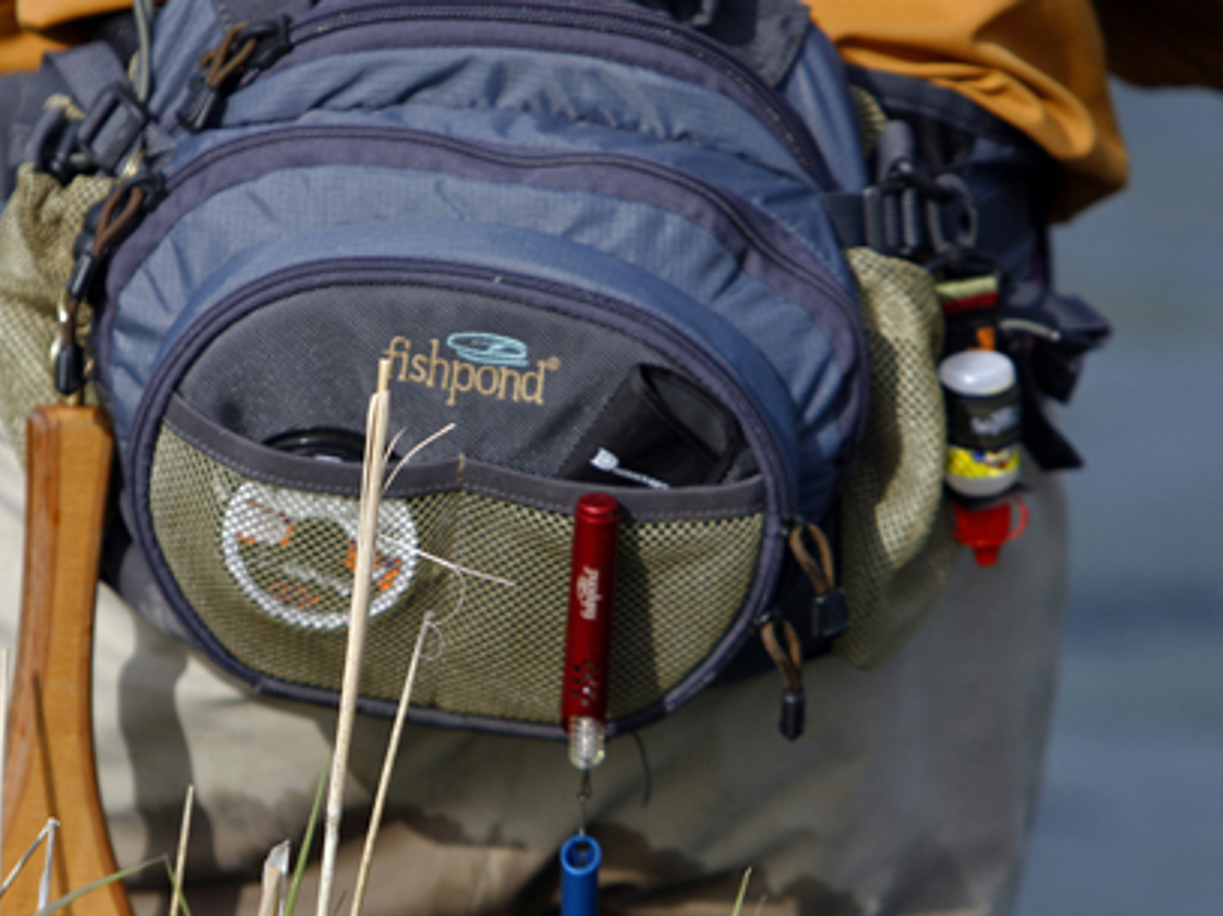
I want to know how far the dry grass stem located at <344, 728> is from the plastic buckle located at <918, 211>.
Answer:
~27.0cm
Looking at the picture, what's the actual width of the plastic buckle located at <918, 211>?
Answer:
~3.5cm
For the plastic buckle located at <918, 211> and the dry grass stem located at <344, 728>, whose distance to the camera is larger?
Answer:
the plastic buckle
